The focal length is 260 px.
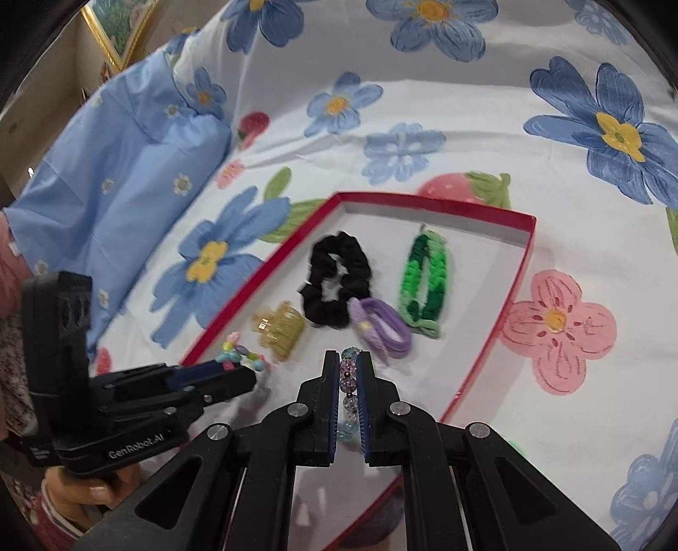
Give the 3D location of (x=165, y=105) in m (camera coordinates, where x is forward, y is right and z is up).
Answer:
(0.472, -0.519, 0.535)

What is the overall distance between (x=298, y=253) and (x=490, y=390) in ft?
0.71

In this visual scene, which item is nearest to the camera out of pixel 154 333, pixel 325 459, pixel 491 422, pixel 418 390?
pixel 325 459

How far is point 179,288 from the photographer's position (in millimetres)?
342

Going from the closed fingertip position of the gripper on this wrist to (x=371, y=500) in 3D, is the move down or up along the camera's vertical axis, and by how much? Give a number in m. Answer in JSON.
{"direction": "down", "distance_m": 0.076}

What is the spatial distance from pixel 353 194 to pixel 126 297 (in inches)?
20.81

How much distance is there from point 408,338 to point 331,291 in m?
0.08

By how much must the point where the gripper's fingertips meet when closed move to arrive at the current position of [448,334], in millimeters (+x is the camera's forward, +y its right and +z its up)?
(23, 63, 9)

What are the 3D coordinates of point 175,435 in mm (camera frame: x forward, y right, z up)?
(87, -77, -66)

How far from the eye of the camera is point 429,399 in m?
0.13

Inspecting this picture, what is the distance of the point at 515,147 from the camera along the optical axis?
0.20 meters

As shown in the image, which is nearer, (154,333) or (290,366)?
(290,366)

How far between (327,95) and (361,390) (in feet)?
1.50

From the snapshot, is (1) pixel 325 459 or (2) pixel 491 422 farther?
(2) pixel 491 422

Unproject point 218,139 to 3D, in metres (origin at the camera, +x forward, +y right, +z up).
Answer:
(0.501, -0.306, 0.366)

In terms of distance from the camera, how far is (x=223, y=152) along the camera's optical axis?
1.730ft

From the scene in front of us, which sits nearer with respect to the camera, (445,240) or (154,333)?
(445,240)

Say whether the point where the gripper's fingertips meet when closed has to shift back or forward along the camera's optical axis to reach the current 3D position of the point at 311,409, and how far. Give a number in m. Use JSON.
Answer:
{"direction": "back", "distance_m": 0.053}

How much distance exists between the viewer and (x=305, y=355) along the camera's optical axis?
7.59 inches

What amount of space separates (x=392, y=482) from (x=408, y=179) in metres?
0.27

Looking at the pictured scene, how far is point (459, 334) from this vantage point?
0.489 feet

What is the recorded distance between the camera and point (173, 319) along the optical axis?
300 mm

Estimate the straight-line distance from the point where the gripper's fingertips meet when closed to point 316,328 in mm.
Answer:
79

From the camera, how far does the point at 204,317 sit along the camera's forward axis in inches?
10.41

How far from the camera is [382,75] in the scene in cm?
29.4

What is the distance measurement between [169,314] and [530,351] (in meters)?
0.41

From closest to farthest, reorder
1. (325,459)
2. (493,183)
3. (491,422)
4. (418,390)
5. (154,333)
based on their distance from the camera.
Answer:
(325,459), (491,422), (418,390), (493,183), (154,333)
